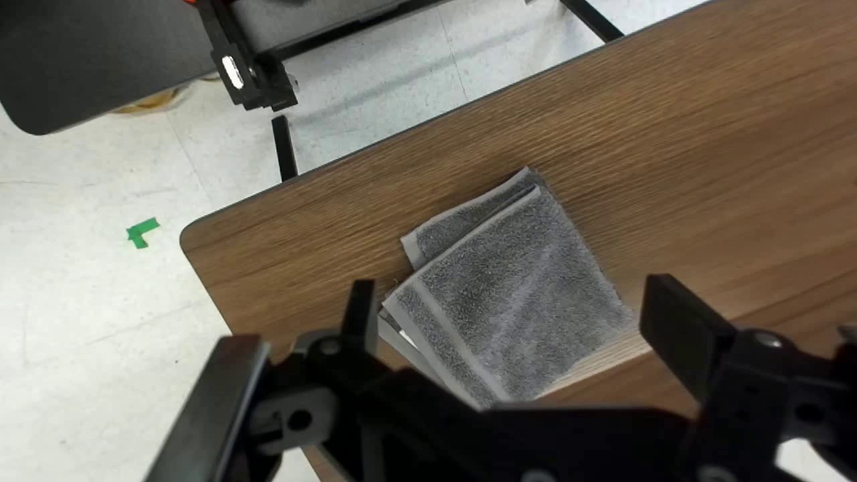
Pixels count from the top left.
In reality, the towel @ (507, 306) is 6.8 in wide.
